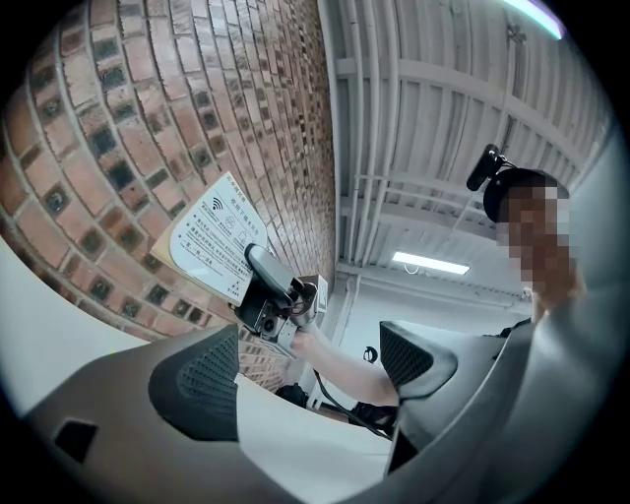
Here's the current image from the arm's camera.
How far is pixel 225,154 from me, looking through this camera? Report lengths in centimeters. Round it.
About 35 cm.
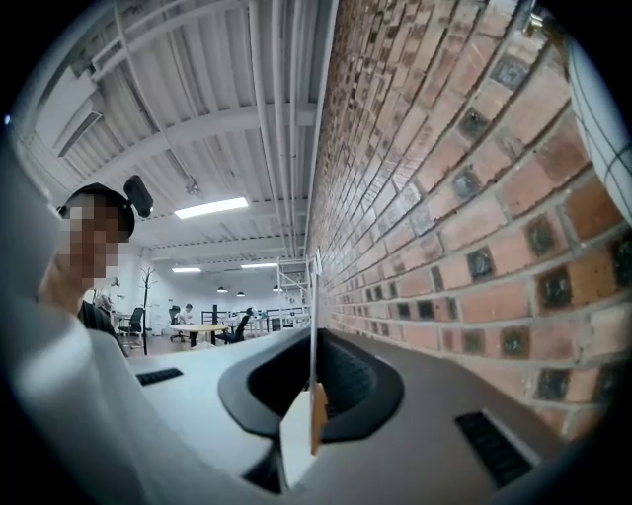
How far is pixel 219,337 from me, looking through this camera? Report lengths in centimeters. Round it.
About 263 cm.
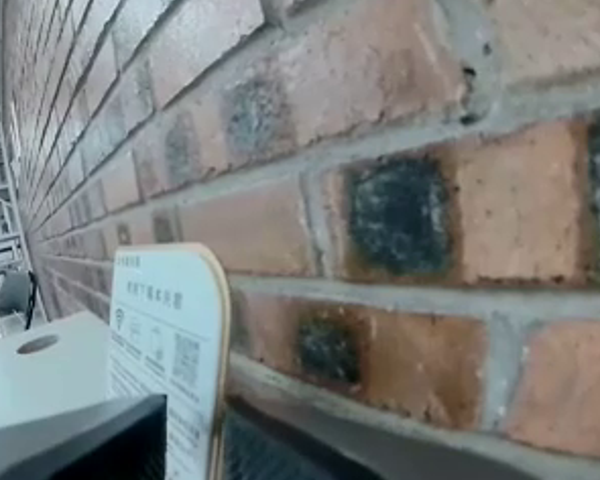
How far is the card stand at pixel 171,354 from me, looking through this camera? Report lengths in centimeters. Round it.
About 11 cm.
